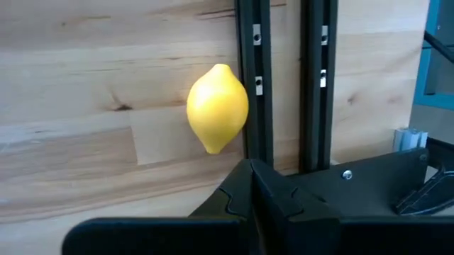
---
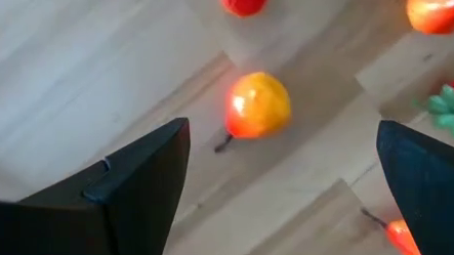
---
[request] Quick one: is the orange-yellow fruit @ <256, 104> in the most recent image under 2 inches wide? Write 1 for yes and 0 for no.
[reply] 1
